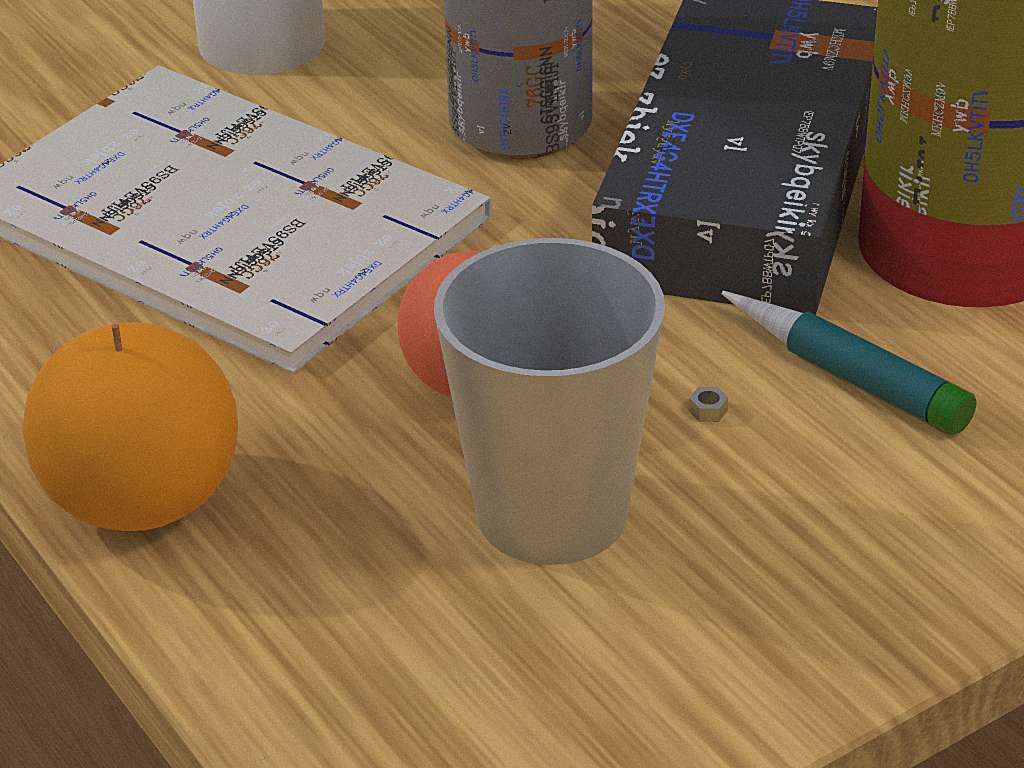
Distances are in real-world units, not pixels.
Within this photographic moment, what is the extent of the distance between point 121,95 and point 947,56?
1.263ft

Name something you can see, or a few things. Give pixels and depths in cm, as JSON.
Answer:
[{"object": "cup", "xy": [550, 422], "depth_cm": 77.9}, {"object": "box", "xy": [744, 150], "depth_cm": 96.3}]

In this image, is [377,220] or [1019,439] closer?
[1019,439]

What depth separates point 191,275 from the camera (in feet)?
3.127

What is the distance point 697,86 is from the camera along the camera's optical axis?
3.288 ft

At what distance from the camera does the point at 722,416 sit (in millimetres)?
892

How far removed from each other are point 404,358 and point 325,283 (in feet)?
0.163

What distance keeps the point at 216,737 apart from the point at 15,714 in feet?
3.488

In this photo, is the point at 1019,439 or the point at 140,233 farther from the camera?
the point at 140,233

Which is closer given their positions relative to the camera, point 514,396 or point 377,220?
point 514,396

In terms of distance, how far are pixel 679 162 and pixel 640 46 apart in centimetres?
16.5

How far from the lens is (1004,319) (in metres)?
0.936

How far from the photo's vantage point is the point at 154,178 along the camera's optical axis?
1.009m

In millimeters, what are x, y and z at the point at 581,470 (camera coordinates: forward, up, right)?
(798, -29, 23)

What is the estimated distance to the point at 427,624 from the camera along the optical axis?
809 mm

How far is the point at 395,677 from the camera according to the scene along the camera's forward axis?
789mm

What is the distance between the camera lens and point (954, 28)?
870 millimetres

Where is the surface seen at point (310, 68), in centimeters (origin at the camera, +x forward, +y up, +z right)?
(109.8, 14.7, -9.4)
